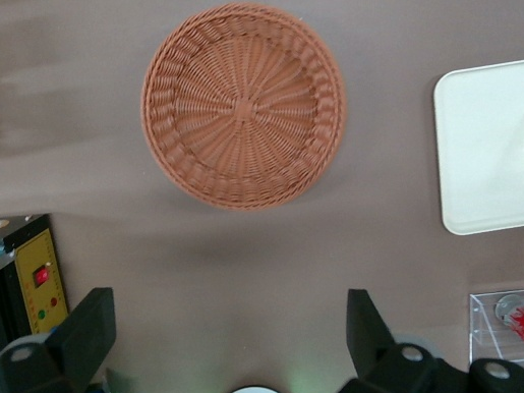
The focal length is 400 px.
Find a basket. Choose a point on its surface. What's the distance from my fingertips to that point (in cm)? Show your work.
Where the fingertips would meet: at (233, 294), depth ~ 16.3 cm
Basket: at (243, 101), depth ~ 60.1 cm
Ahead = object depth - fingertip depth = 60.1 - 16.3 = 43.8 cm
Right of the fingertips ~ -1.8 cm
Down from the fingertips ~ -15.4 cm
Distance = sqrt(ahead**2 + right**2 + down**2) = sqrt(43.8**2 + (-1.8)**2 + (-15.4)**2) = 46.5 cm
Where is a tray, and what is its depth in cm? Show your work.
Pixel: (491, 192)
Opposite edges: (508, 63), (520, 225)
Size in pixels = sqrt((520 - 508)**2 + (225 - 63)**2) = 162 px
Physical size ~ 26.4 cm
Depth = focal length * physical size / size in pixels = 400 * 26.4 / 162 = 65.2 cm
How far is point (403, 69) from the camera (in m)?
0.60
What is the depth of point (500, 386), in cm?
9.0
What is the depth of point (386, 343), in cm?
11.3
